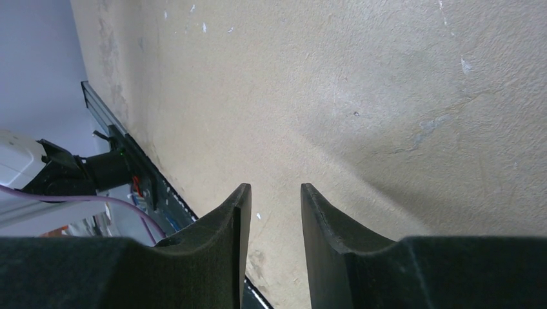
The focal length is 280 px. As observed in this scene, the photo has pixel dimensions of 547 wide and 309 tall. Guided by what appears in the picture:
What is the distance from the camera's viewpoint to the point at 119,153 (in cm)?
47.9

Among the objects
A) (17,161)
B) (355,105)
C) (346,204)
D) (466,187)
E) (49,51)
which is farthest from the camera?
(49,51)

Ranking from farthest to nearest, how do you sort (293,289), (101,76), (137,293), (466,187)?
(101,76), (293,289), (466,187), (137,293)

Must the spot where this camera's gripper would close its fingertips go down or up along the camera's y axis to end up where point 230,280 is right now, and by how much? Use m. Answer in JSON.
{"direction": "down", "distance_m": 0.020}

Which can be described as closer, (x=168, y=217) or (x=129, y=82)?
(x=129, y=82)

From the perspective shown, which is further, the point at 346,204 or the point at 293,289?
the point at 293,289

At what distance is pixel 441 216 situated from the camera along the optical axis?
0.129 metres

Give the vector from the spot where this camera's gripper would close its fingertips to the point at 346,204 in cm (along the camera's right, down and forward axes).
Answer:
(4.3, 1.2, 2.1)

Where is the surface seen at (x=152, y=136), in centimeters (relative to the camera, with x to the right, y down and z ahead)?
(-18.0, -3.3, 39.8)

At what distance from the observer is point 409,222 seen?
0.467ft

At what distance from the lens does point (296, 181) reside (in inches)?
7.78

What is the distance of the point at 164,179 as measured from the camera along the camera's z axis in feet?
1.344

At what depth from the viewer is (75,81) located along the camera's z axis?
617 mm

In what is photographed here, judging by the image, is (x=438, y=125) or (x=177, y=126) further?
(x=177, y=126)

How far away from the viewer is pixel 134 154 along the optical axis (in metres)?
0.468

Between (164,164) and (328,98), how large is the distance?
0.999 feet

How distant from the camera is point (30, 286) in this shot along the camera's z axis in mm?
30

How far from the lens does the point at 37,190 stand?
38.6cm

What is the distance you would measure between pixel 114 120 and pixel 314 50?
49.8 centimetres

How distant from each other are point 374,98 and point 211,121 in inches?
6.56

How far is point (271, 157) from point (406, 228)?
0.343ft

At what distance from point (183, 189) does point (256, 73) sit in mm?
227

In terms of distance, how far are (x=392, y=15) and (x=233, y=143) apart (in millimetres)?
159

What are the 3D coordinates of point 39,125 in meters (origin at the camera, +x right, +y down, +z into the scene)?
(-0.535, -0.076, 0.617)

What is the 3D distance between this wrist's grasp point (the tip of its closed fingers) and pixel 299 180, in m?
0.048

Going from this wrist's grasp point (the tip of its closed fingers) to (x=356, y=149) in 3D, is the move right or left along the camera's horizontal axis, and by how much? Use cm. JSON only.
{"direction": "right", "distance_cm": 4.4}

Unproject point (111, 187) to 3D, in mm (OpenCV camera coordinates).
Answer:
(-283, 47, 469)
